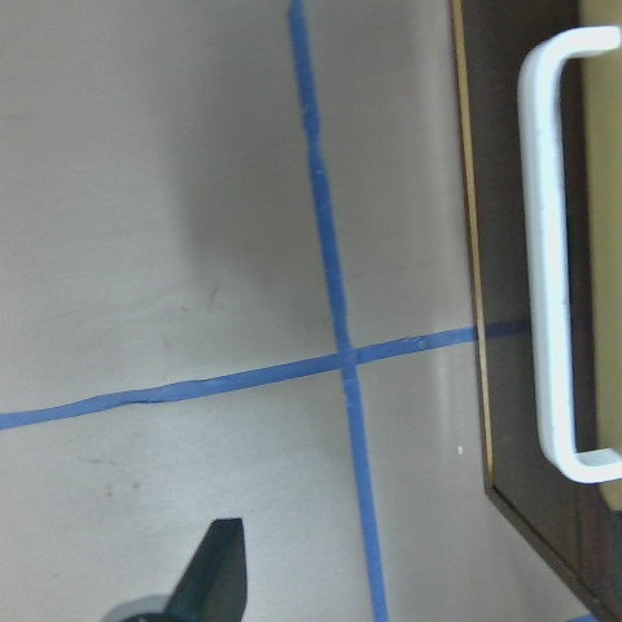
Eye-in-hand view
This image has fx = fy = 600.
alignment offset from the tool axis to the white handle near <542, 141> (inches):
right 2 / up 4
the white handle near <542, 141> camera range (inches):
8
